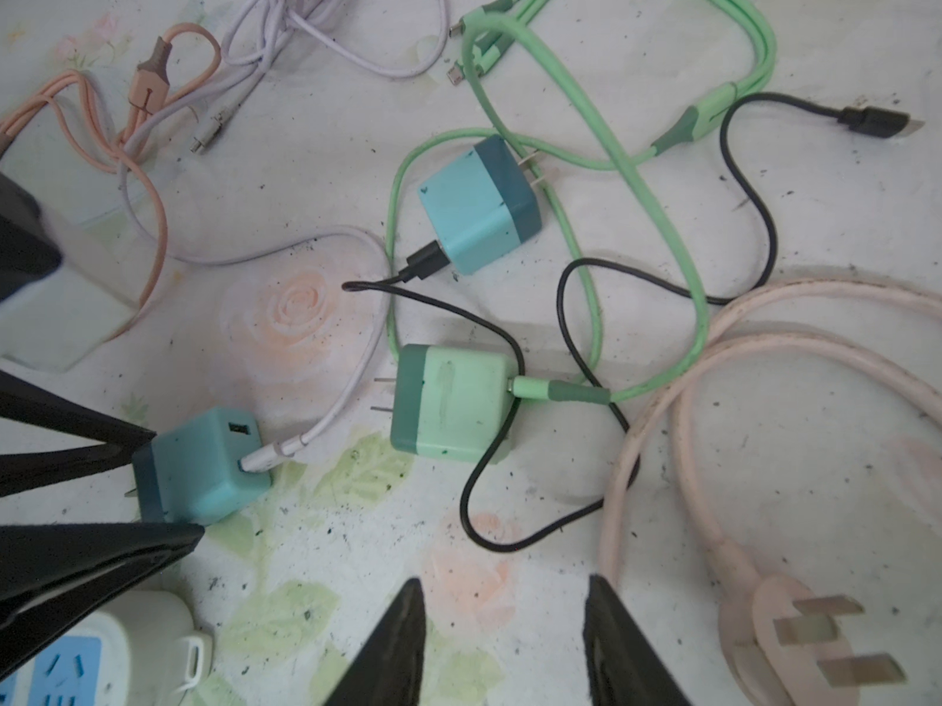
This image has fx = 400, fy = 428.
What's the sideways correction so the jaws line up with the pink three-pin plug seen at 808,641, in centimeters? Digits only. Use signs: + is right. +8.8
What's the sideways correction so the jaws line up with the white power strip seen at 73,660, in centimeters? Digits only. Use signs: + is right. -17.6
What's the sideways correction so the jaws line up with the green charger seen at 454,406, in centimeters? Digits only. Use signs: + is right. -1.7
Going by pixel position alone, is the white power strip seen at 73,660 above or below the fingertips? below
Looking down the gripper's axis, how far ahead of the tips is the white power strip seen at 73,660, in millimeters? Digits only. 35
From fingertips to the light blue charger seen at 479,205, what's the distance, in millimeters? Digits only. 141
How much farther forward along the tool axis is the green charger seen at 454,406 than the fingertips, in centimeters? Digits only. 6.8
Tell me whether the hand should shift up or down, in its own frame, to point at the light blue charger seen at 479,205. up
